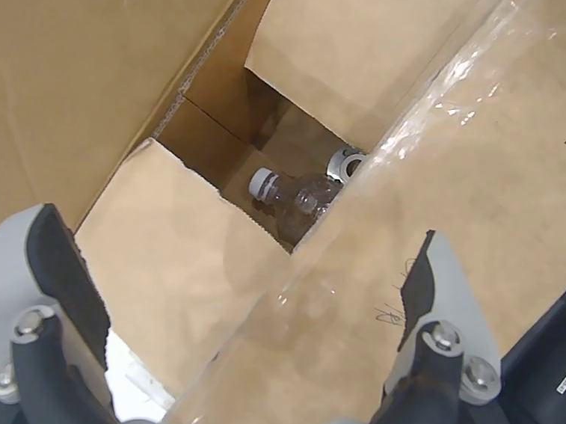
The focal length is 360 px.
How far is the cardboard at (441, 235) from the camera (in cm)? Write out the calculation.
True size ≈ 10.7 cm
Opposite edges: (361, 168), (538, 316)
Apparent size = √((538 - 361)² + (316 - 168)²) = 231 px
Distance from the camera = focal length · true size / apparent size = 360 · 10.7 / 231 = 16.7 cm
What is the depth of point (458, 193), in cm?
17.0
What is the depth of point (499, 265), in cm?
16.4
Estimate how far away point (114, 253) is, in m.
0.235
